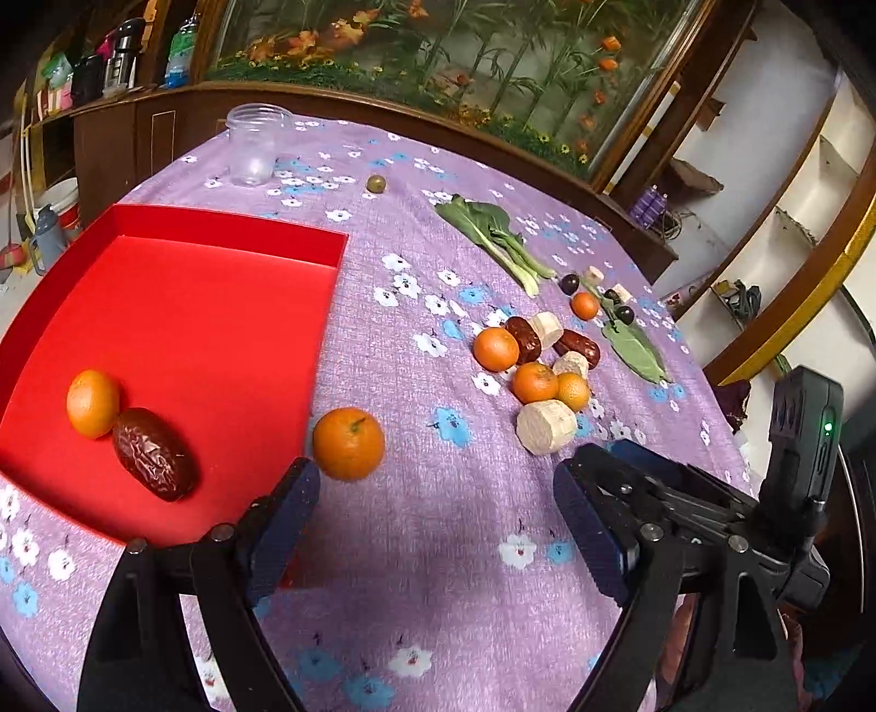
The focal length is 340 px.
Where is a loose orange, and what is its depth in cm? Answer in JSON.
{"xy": [348, 444], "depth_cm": 14.9}
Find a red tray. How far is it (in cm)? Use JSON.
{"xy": [181, 307], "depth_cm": 18.0}
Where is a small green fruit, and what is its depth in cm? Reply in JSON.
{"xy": [375, 182], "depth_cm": 36.4}
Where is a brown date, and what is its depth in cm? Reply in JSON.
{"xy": [155, 453], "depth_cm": 10.6}
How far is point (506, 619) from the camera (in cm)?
14.4
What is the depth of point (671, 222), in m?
1.34
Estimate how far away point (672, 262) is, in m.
1.45
